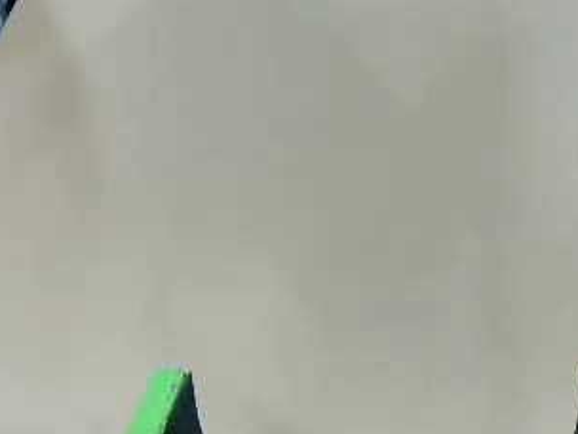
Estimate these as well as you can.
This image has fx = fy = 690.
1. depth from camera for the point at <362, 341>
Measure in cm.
It's about 36.4 cm away.
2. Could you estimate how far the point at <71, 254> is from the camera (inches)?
Approximately 16.1 in.
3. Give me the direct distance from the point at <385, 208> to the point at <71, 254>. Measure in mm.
Best guess: 191 mm.
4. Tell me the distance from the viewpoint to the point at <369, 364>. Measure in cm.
Roughly 35.8 cm from the viewpoint.
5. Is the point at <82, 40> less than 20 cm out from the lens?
no
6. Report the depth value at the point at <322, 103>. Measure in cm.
Looks like 43.2 cm.
